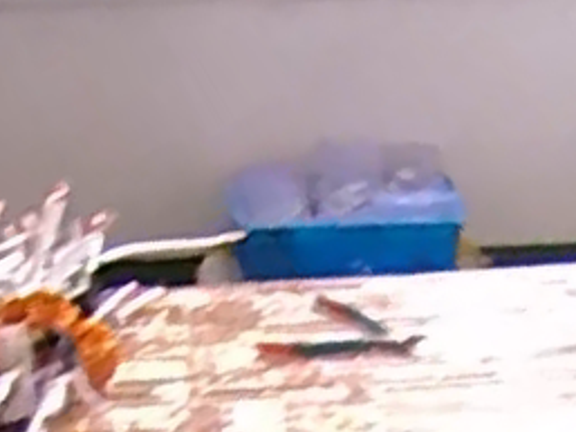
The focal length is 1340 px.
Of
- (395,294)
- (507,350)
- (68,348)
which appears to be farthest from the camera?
(395,294)

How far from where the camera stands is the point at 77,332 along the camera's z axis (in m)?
1.104

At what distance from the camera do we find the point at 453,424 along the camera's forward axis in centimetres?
107.5

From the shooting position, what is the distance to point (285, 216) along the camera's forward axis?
2994mm

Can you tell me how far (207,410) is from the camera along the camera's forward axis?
3.638ft

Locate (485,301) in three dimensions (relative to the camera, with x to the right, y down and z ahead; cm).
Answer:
(19.6, 8.5, 135.5)

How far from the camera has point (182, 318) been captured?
130.7 centimetres

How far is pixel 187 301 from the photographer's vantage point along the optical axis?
4.384ft

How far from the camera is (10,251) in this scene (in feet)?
4.091

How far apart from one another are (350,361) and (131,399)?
0.650 feet

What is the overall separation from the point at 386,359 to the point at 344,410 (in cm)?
11.7

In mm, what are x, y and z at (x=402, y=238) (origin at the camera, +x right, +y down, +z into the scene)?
(241, 47, 2856)

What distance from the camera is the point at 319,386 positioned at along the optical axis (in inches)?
45.05

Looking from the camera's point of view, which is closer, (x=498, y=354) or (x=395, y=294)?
(x=498, y=354)

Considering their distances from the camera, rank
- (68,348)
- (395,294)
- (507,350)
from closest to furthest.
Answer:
(68,348) → (507,350) → (395,294)

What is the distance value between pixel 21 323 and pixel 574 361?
473 millimetres

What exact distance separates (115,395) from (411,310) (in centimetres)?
34.2

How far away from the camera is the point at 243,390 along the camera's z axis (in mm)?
1145

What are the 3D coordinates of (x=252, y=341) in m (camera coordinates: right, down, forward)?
(-0.034, 0.117, 1.253)

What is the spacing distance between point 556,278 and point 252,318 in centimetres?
34.2

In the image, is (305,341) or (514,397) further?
(305,341)

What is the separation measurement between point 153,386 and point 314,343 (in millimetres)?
166
